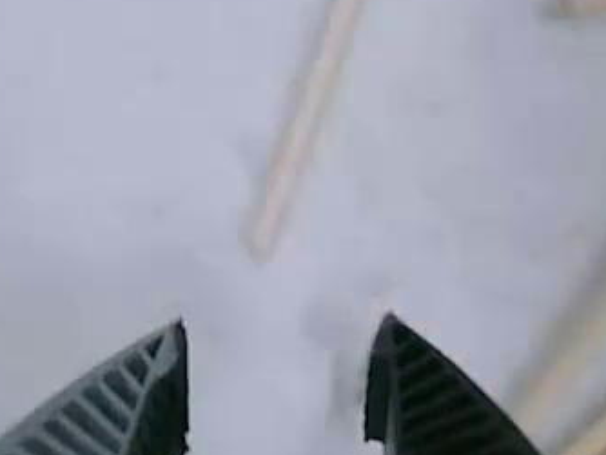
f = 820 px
> For my depth test, please say which of point (87, 118) and point (454, 412) is the farther object. Reply in plain English.
Of point (87, 118) and point (454, 412), the more remote from the camera is point (87, 118).
> In this picture, how far from the camera is point (200, 58)? Reply in plain English.
Relative to the camera, point (200, 58) sits at a depth of 19.8 cm.
> Checking: how far is point (138, 298) from my camera right now? Reply in plain English.
Along the camera's viewing axis, point (138, 298) is 21.1 cm out.
> Find the real distance, not the image one, between point (138, 298) and point (87, 118). Reply in plain English.
A straight line from point (138, 298) to point (87, 118) would be 4.8 cm long.
> Taking 10 cm as the threshold, is point (274, 173) beyond it from the camera? Reply YES or NO.
YES
